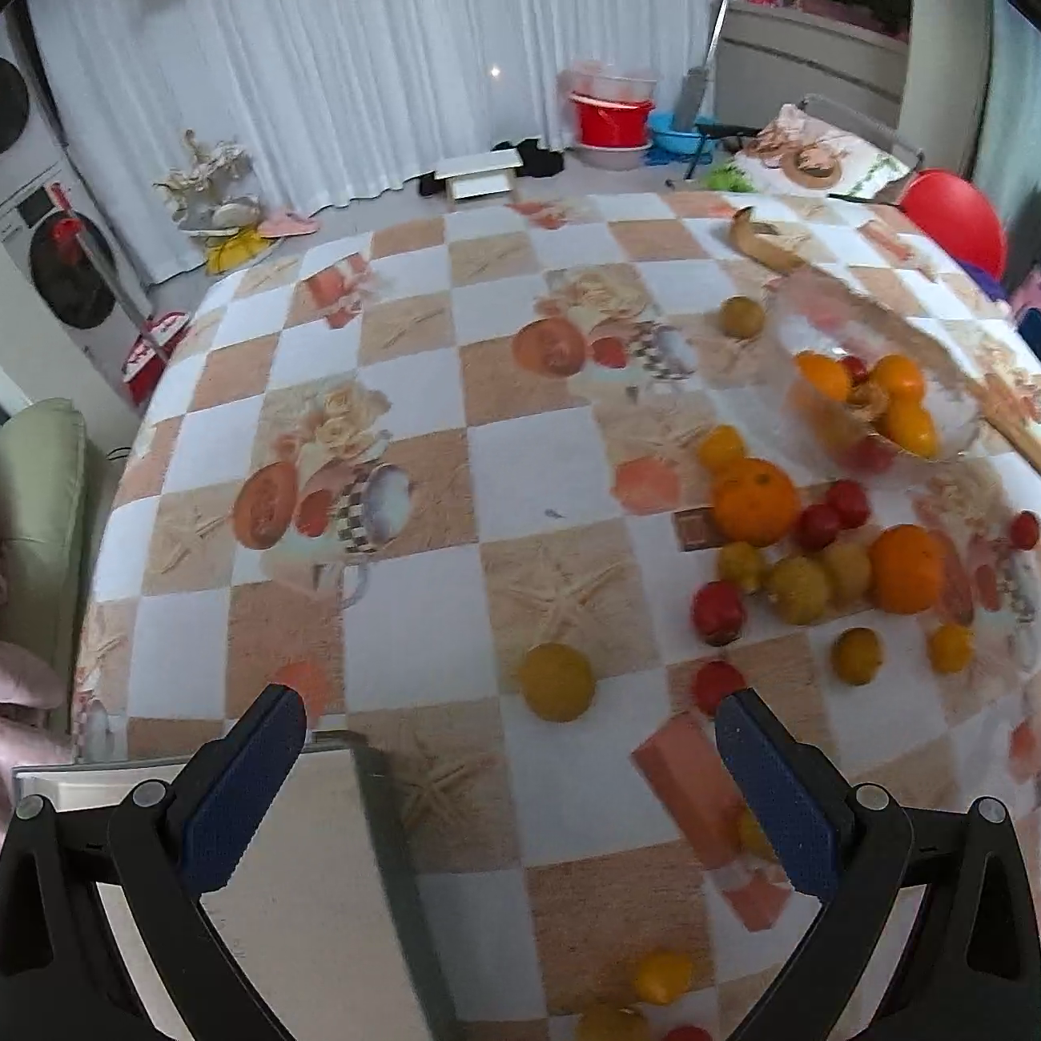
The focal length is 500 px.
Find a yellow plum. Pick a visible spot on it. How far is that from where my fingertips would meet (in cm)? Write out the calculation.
Where the fingertips would meet: pixel (506, 676), depth: about 13.1 cm
Yellow plum: pixel (557, 681), depth: about 16.1 cm
Ahead = object depth - fingertip depth = 16.1 - 13.1 = 3.0 cm
Right of the fingertips: about 1.7 cm
Down from the fingertips: about 1.0 cm
Total distance = sqrt(ahead^2 + right^2 + down^2) = sqrt(3.0^2 + 1.7^2 + 1.0^2) = 3.6 cm
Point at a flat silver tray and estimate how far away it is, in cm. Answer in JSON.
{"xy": [311, 882], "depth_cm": 14.1}
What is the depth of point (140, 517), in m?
0.24
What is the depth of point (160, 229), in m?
1.43
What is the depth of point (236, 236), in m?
1.47
